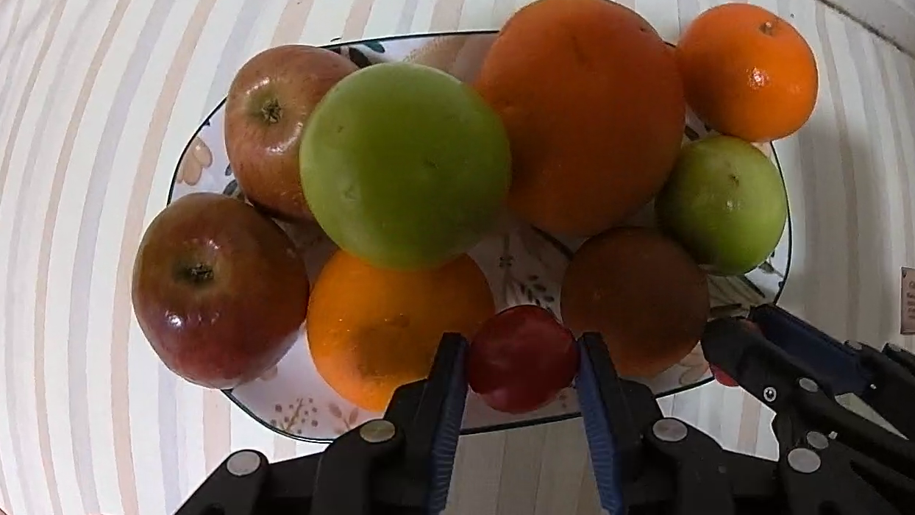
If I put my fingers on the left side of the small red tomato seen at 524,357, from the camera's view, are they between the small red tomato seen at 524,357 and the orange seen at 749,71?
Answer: no
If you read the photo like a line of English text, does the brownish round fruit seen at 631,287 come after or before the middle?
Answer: after
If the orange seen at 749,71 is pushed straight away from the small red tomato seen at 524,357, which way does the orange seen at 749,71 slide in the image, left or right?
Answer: right
